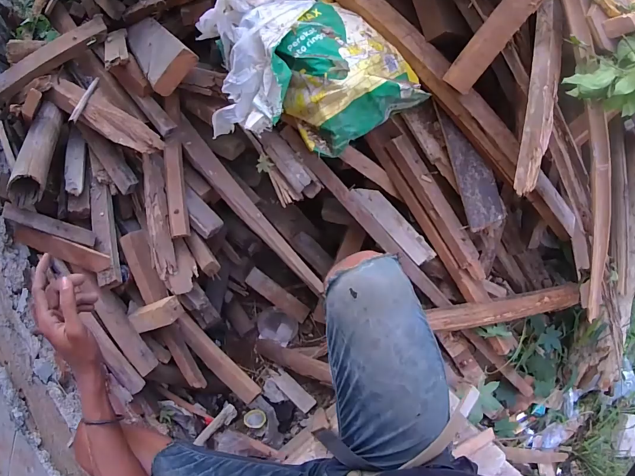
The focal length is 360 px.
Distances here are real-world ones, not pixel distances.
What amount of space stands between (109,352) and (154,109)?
24.48 inches

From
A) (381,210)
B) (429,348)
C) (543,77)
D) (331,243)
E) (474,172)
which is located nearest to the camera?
(429,348)

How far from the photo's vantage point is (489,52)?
0.58m

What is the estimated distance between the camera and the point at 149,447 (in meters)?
0.37

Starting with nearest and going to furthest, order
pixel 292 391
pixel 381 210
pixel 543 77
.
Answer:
pixel 543 77 < pixel 381 210 < pixel 292 391

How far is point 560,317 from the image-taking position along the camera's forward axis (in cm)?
100.8

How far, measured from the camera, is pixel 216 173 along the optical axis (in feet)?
2.97

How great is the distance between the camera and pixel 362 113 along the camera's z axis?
668 millimetres

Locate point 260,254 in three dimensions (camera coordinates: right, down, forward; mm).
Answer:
(-192, 56, 1207)

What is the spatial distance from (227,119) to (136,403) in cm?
74.8

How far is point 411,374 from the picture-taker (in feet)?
1.22

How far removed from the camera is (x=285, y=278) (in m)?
1.23

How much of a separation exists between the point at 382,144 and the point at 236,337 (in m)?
0.85

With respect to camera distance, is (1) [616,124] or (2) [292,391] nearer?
(1) [616,124]

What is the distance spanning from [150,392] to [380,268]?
84.5cm

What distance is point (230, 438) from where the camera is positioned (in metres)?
0.80

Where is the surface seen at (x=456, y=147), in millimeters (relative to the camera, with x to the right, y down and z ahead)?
(318, -213, 782)

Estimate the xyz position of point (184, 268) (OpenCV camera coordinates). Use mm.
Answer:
(-336, 75, 867)

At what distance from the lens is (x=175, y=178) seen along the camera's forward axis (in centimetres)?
85.0

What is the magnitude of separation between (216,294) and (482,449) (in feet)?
2.85

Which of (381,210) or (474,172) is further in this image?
(381,210)

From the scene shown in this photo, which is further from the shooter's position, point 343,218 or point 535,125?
point 343,218

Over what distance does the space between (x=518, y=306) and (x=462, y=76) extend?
1.900 ft
